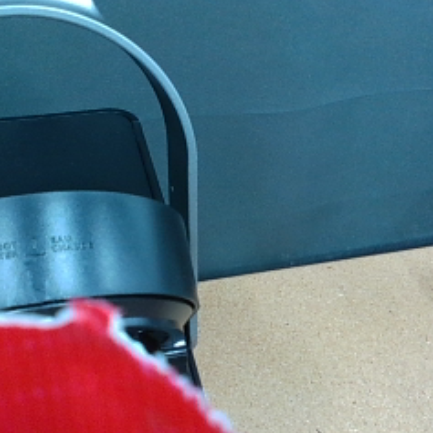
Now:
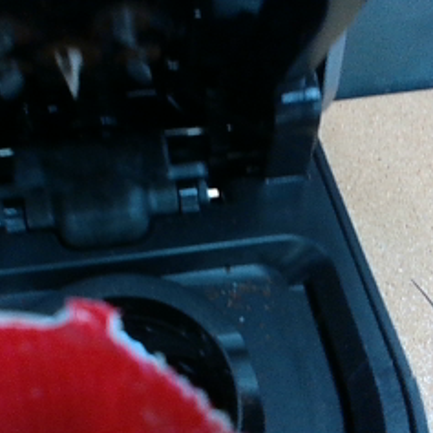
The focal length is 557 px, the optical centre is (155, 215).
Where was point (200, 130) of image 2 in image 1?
hidden
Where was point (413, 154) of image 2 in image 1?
[314, 318]
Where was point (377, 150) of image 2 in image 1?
[285, 316]
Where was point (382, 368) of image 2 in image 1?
out of view
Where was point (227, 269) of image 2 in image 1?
out of view
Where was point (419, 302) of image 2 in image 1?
out of view
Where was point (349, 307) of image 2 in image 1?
out of view
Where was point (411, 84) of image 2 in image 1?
[311, 258]
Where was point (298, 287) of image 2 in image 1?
out of view
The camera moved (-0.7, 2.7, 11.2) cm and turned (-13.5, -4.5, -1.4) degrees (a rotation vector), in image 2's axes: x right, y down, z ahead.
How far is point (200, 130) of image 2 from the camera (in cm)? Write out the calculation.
Same point in image 1: hidden, so can't triangulate
Estimated depth ≈ 15.7 cm
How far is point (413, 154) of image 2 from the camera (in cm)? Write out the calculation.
Same point in image 1: (314, 318)
Lens distortion: small
With the camera's turn undone = (314, 318) rotated by (13.5, 4.5, 1.4) degrees = (359, 191)
Parallax in x = 359 - 413 = -54 px
Pixels from centre = 359 - 155 = 204 px
Depth = (focal length × move right - pixels from centre × move ahead) / parallax = (557 × (-0.7) - 204 × 11.2) / (-54) = (-389.9 - 2284.8) / (-54) = -2674.7 / (-54) = 49.5 cm
